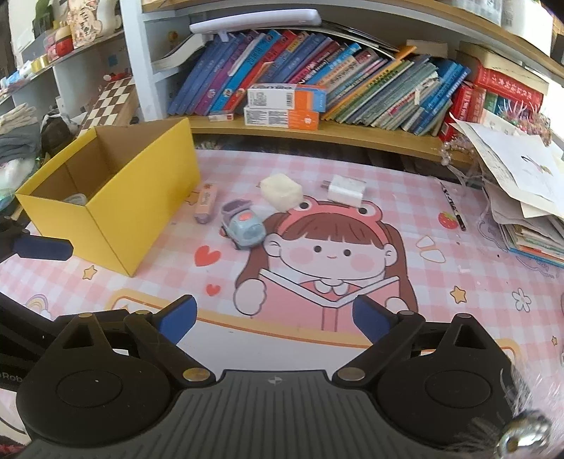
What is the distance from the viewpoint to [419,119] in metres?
0.451

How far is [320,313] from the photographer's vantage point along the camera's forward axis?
0.264 metres

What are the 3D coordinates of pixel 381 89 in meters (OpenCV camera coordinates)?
(0.214, -0.284, 0.428)

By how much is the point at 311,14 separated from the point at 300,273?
0.382 m

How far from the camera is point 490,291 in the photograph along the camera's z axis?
10.15 inches

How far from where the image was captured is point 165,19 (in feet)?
1.418

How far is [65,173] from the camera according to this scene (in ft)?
1.190

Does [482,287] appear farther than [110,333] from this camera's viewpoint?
Yes

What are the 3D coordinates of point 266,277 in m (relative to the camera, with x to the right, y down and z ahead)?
(-0.007, 0.048, 0.299)

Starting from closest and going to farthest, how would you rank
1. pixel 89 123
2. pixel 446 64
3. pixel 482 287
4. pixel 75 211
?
pixel 75 211 → pixel 482 287 → pixel 446 64 → pixel 89 123

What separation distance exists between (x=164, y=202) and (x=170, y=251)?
0.237 ft

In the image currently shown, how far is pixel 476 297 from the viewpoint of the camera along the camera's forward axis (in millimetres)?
255

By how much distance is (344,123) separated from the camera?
50.1cm

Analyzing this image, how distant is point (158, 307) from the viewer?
10.70 inches

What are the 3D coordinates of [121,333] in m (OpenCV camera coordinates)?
(-0.051, 0.033, 0.073)

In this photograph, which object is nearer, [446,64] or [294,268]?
[294,268]

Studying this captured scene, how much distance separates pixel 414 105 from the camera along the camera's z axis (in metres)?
0.430

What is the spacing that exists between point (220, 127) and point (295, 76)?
186mm

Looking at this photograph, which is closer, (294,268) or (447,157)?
(294,268)

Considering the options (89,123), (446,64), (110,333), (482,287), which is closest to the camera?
(110,333)

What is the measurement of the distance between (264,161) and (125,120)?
1.130 feet

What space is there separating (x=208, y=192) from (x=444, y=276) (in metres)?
0.352

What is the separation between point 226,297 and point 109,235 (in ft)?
0.491
